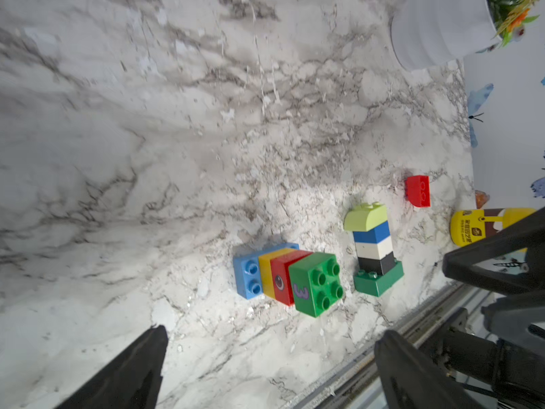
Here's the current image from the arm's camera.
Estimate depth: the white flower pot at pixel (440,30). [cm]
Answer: Approx. 31.5 centimeters.
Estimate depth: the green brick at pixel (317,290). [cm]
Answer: Approx. 15.5 centimeters.
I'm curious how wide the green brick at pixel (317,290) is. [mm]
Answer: Approx. 35 millimeters.
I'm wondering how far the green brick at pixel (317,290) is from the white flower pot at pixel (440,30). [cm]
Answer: Approx. 38.2 centimeters.
